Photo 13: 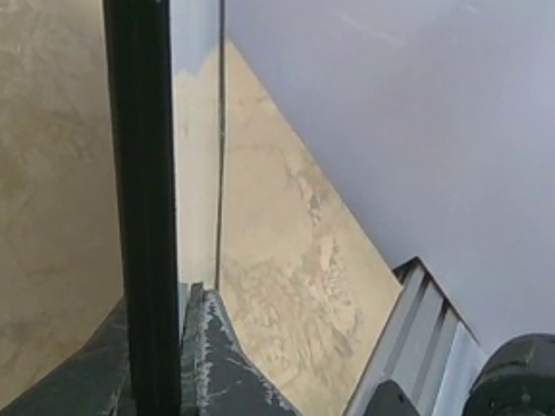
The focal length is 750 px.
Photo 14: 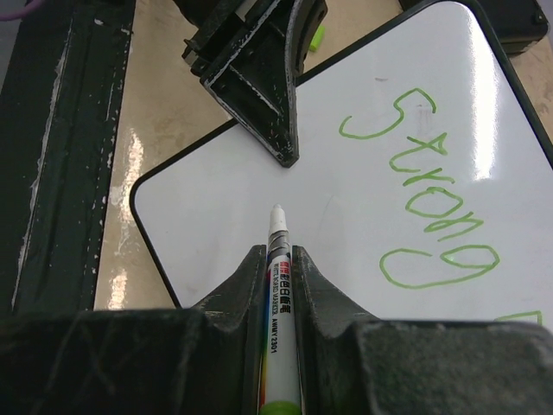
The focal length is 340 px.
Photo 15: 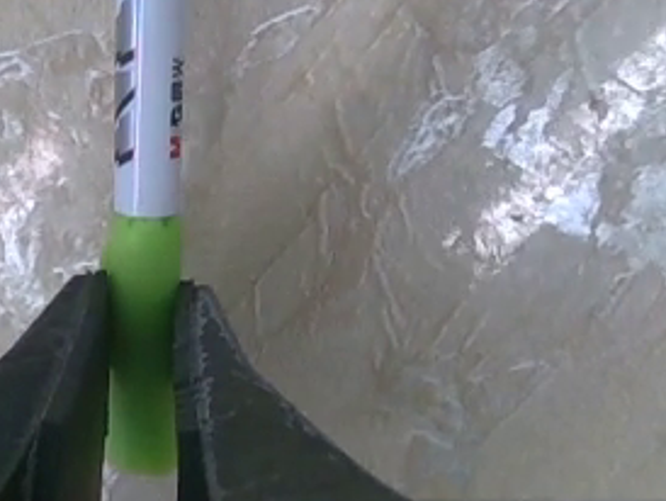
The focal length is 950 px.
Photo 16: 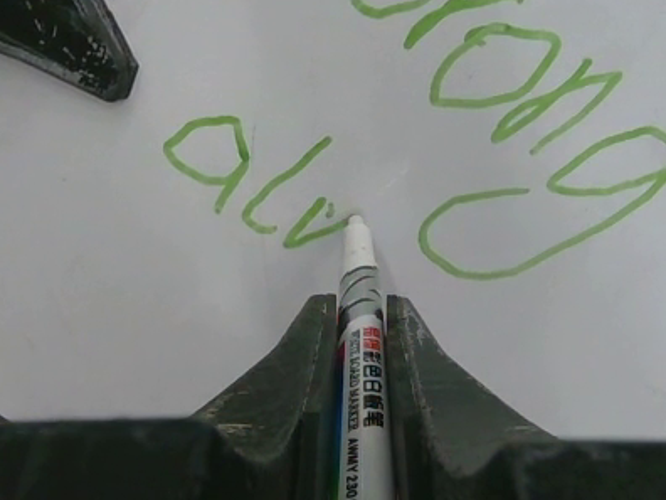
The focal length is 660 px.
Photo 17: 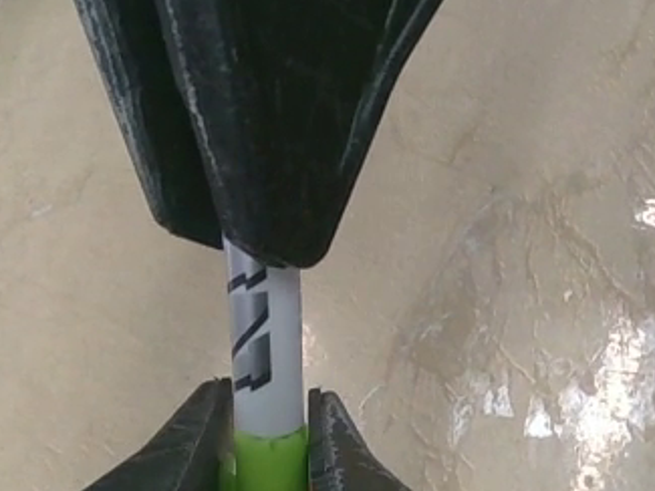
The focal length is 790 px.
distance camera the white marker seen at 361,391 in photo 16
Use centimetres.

11.4 centimeters

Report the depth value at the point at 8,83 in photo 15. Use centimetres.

16.4 centimeters

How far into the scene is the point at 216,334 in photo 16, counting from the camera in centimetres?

21.8 centimeters

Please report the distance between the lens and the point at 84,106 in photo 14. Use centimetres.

36.6 centimeters

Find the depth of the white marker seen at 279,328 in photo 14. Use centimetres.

9.7 centimeters

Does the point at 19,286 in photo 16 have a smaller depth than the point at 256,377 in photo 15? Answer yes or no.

No

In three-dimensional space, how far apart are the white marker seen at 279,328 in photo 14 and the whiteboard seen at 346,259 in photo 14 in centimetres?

14.7 centimeters

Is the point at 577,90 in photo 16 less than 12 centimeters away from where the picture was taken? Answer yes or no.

No

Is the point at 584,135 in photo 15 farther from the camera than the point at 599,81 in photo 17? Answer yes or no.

No

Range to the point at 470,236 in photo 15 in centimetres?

16.9 centimeters

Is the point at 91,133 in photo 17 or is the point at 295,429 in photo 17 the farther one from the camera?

The point at 91,133 in photo 17

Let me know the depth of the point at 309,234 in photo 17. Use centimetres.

9.7 centimeters

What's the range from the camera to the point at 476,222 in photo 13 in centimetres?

67.4 centimeters

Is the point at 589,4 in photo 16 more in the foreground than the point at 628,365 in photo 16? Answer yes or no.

Yes

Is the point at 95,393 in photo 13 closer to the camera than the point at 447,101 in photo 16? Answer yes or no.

Yes

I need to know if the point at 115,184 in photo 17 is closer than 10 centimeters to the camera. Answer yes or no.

No

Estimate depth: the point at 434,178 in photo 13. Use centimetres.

67.2 centimeters

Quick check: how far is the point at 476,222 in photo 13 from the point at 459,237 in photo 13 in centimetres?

2.1 centimeters

